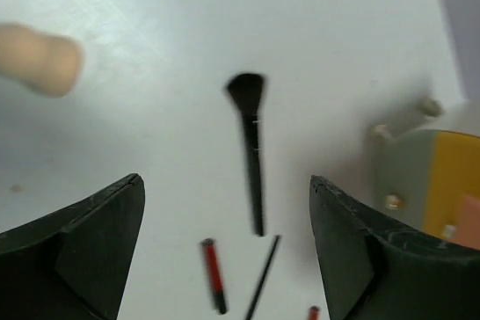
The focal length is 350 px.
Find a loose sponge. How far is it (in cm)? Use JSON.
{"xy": [29, 60], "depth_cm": 20.0}
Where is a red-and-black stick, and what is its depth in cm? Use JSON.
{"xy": [214, 272], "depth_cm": 37.5}
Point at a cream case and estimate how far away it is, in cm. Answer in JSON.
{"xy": [411, 167], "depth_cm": 42.0}
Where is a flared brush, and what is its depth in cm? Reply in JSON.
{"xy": [251, 149], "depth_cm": 36.0}
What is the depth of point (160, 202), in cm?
32.0
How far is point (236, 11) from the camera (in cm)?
30.9
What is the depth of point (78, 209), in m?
0.101
